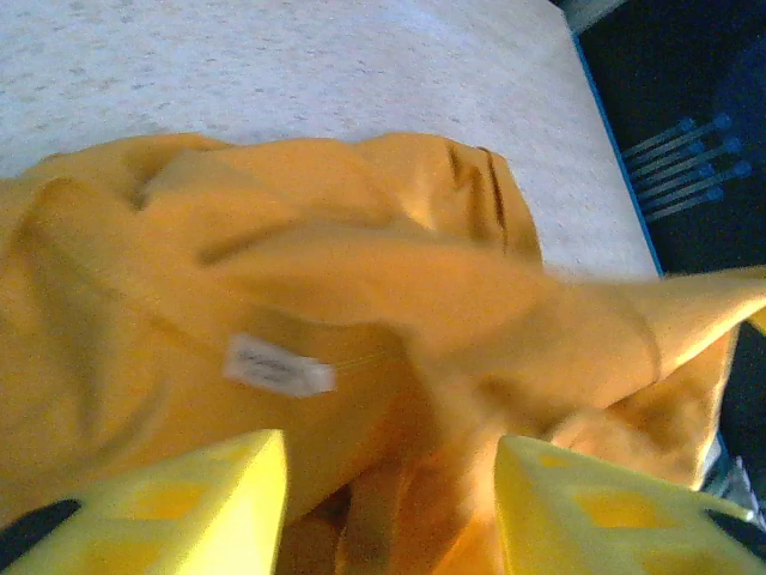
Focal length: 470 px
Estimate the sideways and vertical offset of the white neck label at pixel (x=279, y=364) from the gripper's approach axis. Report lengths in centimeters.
4.8 centimeters to the left, then 4.8 centimeters down
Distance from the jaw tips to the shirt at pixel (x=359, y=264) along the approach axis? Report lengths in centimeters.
around 12.7 centimeters
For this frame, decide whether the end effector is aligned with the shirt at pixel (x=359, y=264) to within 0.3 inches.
no
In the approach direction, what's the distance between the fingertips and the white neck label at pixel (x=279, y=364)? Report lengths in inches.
around 3.7 inches
